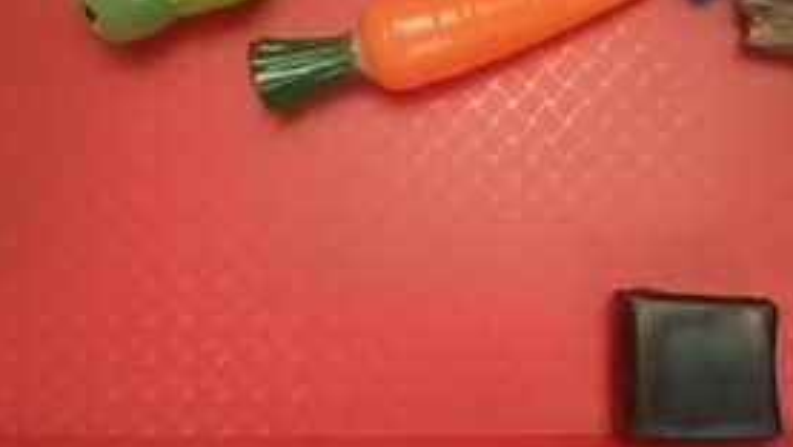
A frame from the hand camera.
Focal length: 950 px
Query: For the orange carrot at <462, 30> to end up at the black square block at <702, 365>, does it shift right or left? Answer in JSON.
Result: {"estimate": "right"}
Query: To put the black square block at <702, 365> where the red tray at <344, 310> is, should it go right or left in the photo? Answer in JSON.
Result: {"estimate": "left"}
Query: Is the black square block at <702, 365> more than 3 cm wide from edge to edge? Answer in JSON.
Result: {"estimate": true}
Query: The orange carrot at <462, 30> won't move. To reach it, does the black square block at <702, 365> go up or down in the image? Answer in JSON.
Result: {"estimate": "up"}
Query: If the orange carrot at <462, 30> were slid to the red tray at <344, 310>, which way would it move in the image, down or up? Answer in JSON.
Result: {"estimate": "down"}
